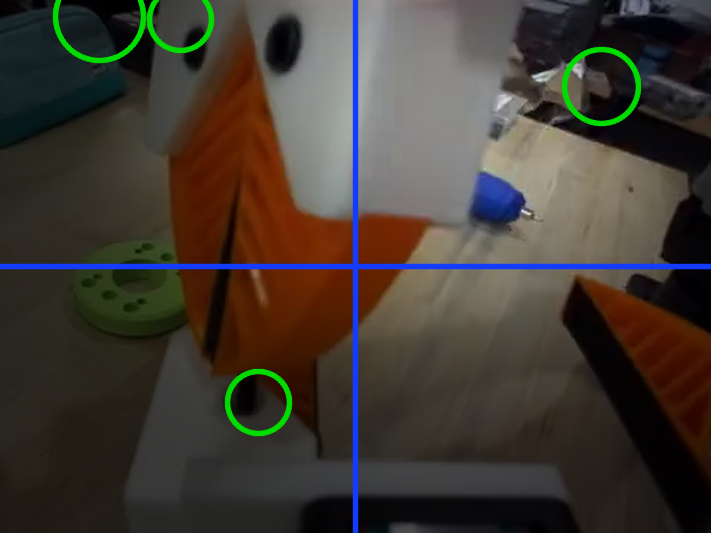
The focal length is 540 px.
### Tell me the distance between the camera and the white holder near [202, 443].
around 11.6 centimeters

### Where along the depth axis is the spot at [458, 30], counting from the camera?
around 9.7 centimeters

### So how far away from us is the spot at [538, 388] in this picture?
around 41.2 centimeters

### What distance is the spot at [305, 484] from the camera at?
around 10.4 centimeters

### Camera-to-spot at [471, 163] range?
around 10.8 centimeters

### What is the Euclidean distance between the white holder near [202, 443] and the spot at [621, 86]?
around 202.5 centimeters

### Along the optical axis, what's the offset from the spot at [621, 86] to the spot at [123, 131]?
around -124.3 centimeters

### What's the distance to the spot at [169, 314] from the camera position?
around 35.7 centimeters

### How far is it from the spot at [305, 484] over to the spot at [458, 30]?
around 8.8 centimeters

